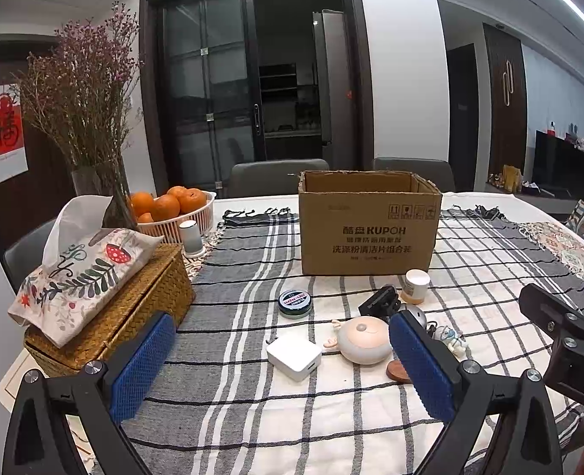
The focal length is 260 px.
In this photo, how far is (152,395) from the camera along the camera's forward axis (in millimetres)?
231

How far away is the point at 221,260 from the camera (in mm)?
507

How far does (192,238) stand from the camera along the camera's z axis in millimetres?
519

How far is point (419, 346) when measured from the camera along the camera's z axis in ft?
0.265

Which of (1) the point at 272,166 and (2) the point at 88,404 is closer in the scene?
(2) the point at 88,404

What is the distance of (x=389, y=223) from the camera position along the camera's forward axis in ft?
1.261

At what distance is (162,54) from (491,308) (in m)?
2.191

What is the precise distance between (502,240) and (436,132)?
1.320 meters

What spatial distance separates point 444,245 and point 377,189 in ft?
0.665

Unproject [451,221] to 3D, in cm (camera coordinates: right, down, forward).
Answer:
(43.9, -4.3, 61.7)

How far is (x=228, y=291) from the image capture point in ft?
1.373

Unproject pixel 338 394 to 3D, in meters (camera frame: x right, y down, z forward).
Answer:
(0.052, 0.169, 0.242)

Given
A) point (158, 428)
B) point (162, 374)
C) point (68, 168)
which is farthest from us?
point (68, 168)

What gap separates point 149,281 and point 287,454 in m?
0.253

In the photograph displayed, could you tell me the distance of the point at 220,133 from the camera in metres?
1.667

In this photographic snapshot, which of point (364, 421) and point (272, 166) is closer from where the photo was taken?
point (364, 421)

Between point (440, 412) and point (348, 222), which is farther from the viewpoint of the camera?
point (348, 222)

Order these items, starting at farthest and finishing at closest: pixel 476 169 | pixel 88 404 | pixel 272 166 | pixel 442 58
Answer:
pixel 476 169, pixel 442 58, pixel 272 166, pixel 88 404

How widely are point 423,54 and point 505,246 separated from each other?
1.524 m

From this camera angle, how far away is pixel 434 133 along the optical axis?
59.23 inches

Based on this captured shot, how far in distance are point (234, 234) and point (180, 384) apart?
0.414 m

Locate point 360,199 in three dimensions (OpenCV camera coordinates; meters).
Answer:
(0.101, -0.057, 0.372)

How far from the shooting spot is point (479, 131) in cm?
232.4
